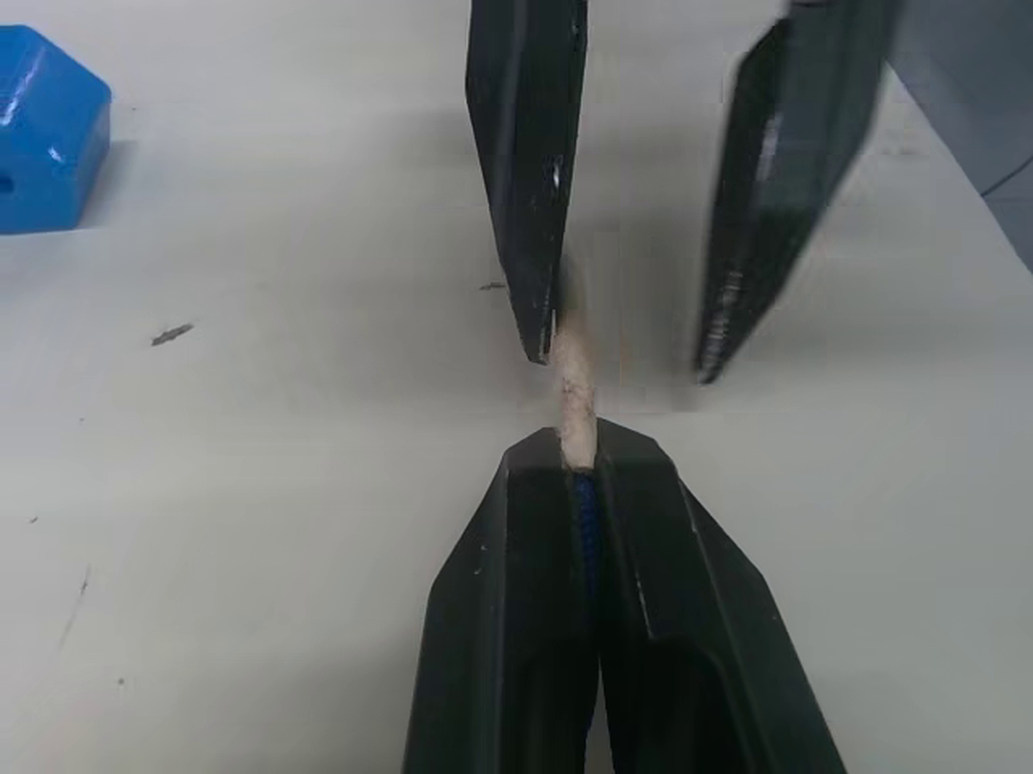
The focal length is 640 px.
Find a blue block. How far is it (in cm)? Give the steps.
Position in the image: (55, 105)
Edges: (55, 45), (55, 229)
Apparent span = 229 − 45 = 184 px
True span ≈ 3.8 cm
Depth = focal length × true span ÷ apparent span = 640 × 3.8 ÷ 184 = 13.2 cm
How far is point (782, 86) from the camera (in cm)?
8.1
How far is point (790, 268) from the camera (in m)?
0.09
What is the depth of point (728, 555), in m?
0.07
